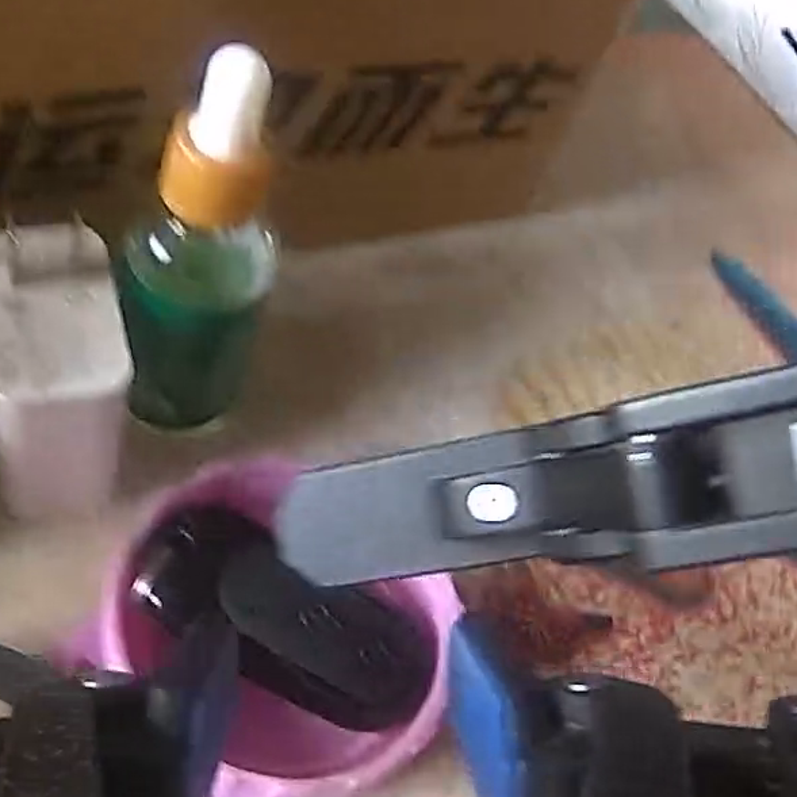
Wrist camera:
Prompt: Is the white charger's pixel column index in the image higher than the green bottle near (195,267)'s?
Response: no

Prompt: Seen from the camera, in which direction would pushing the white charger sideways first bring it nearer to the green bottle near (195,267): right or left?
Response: right

